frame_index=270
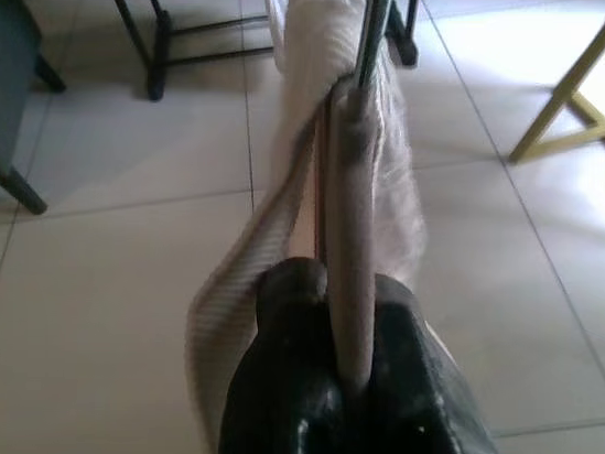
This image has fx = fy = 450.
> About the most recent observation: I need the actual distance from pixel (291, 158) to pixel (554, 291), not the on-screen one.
86.8 centimetres
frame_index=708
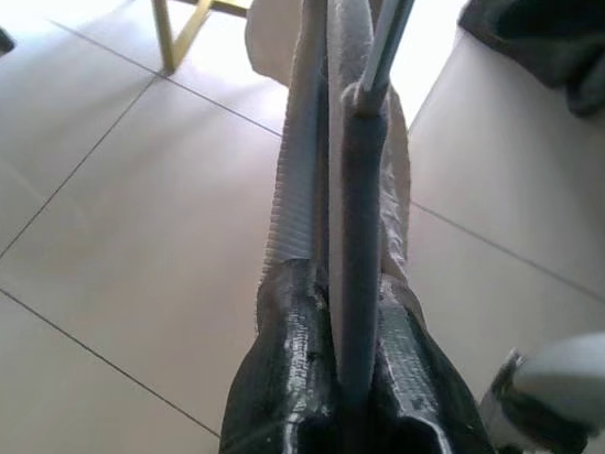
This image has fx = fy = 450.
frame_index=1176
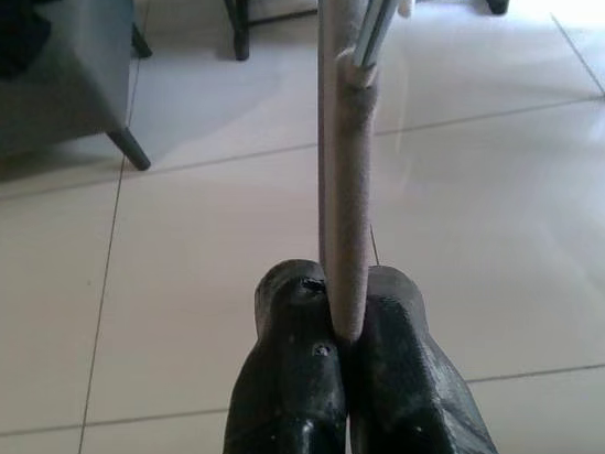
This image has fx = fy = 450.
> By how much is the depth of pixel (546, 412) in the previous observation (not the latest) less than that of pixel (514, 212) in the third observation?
41.2 centimetres
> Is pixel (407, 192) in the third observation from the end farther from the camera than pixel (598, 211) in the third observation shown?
No
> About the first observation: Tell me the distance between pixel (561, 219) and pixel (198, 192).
74.2 centimetres
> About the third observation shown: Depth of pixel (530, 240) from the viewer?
82.9 centimetres
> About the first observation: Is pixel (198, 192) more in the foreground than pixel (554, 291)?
No
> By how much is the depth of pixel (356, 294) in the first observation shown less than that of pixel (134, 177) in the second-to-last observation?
83.8 centimetres
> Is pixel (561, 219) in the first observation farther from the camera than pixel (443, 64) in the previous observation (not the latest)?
No
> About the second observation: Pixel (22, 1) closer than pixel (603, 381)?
No
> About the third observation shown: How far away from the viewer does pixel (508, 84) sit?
101.3 centimetres
